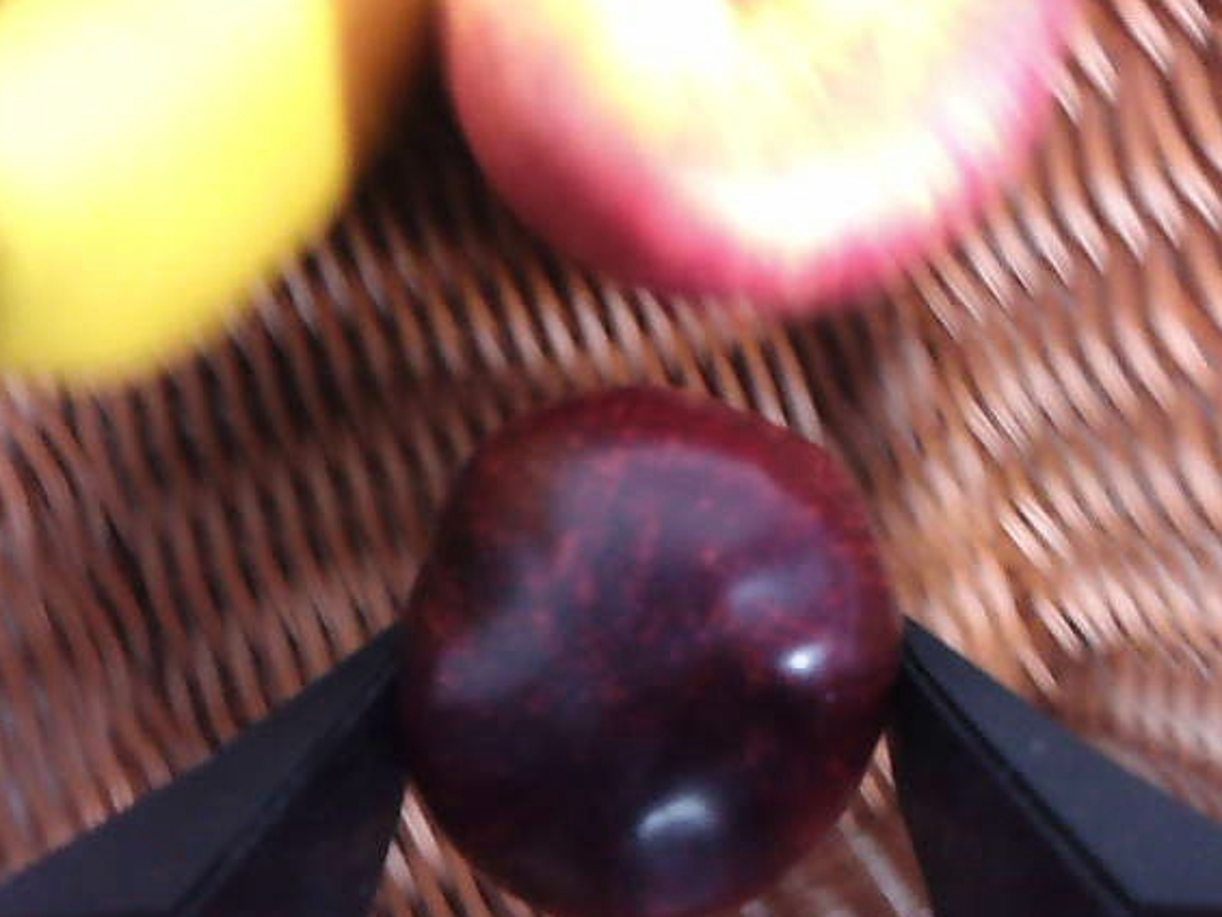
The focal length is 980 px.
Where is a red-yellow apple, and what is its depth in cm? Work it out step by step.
Position in the image: (753, 94)
Edges: (455, 98), (1047, 98)
Span in pixels = 1047 - 455 = 592 px
Real span ≈ 6.2 cm
Depth = focal length · real span / span in pixels = 980 · 6.2 / 592 = 10.3 cm
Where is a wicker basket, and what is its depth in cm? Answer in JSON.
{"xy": [1076, 414], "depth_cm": 14.3}
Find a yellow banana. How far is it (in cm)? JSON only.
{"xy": [171, 89], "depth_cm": 9.7}
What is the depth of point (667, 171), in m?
0.10
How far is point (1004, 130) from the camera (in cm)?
9.9
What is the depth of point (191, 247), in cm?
10.5
